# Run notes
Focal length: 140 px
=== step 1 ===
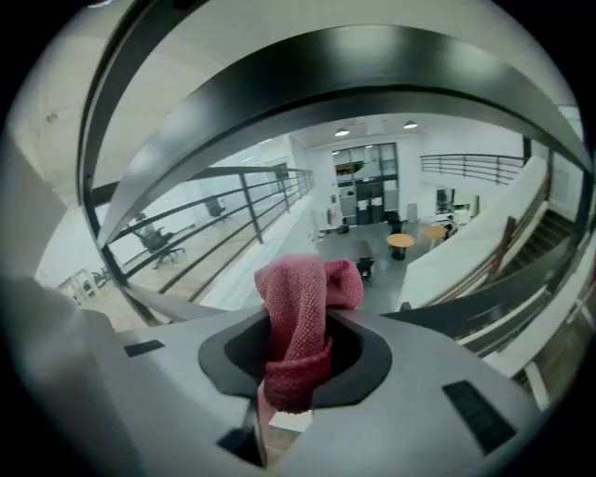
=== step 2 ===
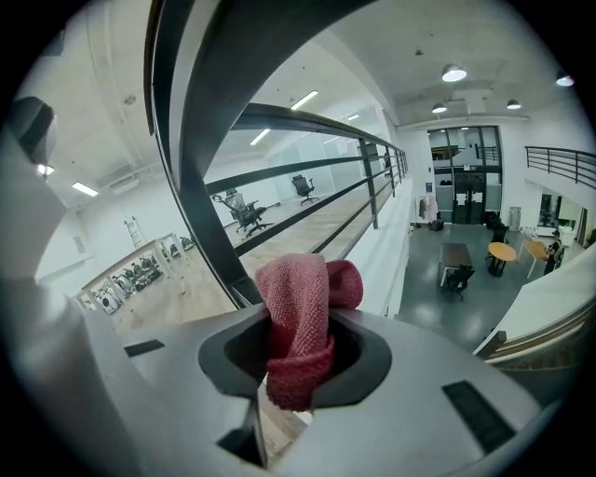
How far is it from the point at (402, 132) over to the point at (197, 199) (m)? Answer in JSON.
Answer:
{"estimate_m": 7.94}
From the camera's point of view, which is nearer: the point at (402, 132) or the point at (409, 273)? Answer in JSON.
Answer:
{"estimate": "point at (409, 273)"}
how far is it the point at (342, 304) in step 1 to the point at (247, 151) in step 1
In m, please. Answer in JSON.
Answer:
{"estimate_m": 5.58}
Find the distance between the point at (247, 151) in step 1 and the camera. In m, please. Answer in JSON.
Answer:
{"estimate_m": 4.45}
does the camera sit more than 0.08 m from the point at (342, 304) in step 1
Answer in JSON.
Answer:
{"estimate": true}
